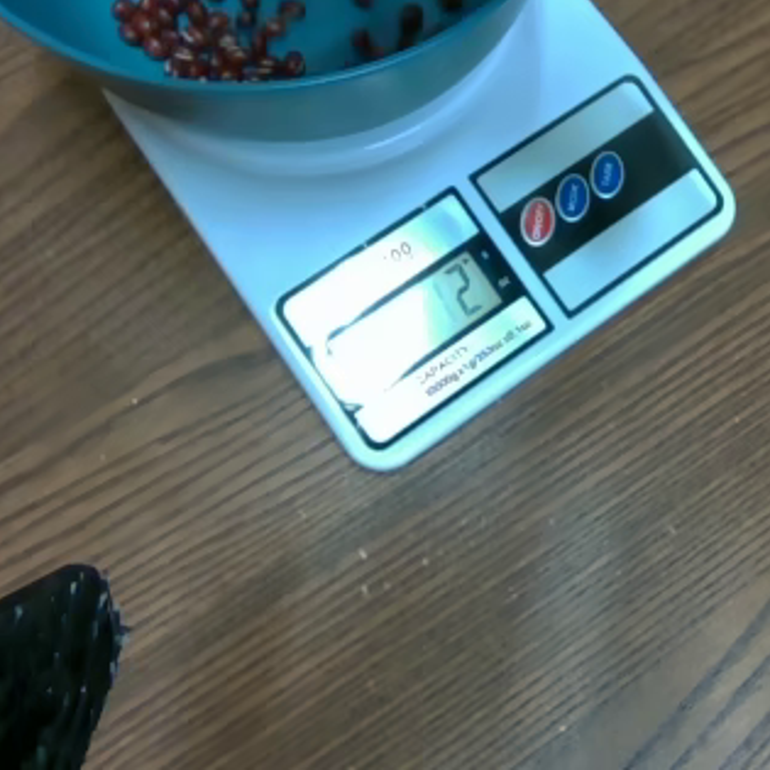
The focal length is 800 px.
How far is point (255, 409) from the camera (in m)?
0.254
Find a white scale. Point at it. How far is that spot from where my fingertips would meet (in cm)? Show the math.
Where the fingertips would meet: at (496, 613), depth ≈ 9.5 cm
White scale: at (433, 243), depth ≈ 24.9 cm
Forward = object depth − fingertip depth = 24.9 − 9.5 = 15.4 cm
Right of the fingertips ≈ -2.1 cm
Down from the fingertips ≈ -6.2 cm
Straight-line distance = √(forward² + right² + down²) = √(15.4² + (-2.1)² + (-6.2)²) = 16.7 cm
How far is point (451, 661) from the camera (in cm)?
24.1
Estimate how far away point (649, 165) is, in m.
0.263
